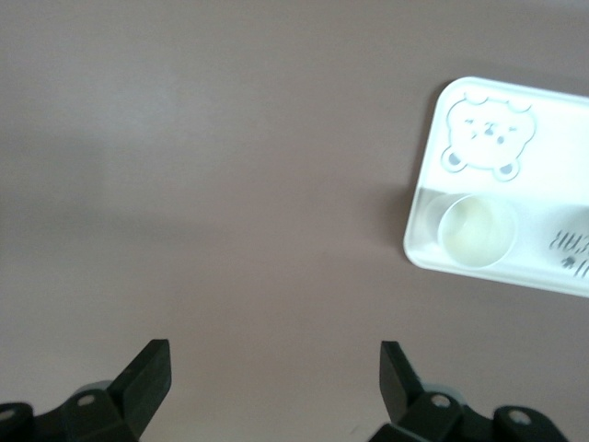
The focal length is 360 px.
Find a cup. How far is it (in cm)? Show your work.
Position in the image: (473, 226)
Edges: (472, 194), (472, 267)
Apparent span = 267 − 194 = 73 px
Physical span ≈ 8.8 cm
Distance = focal length × physical span ÷ apparent span = 360 × 8.8 ÷ 73 = 43.4 cm
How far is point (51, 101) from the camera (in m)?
0.420
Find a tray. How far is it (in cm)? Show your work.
Position in the image: (508, 145)
Edges: (494, 279), (528, 87)
Apparent span = √((528 − 494)² + (279 − 87)²) = 195 px
Physical span ≈ 22.4 cm
Distance = focal length × physical span ÷ apparent span = 360 × 22.4 ÷ 195 = 41.4 cm
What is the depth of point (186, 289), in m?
0.459
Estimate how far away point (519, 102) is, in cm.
39.9
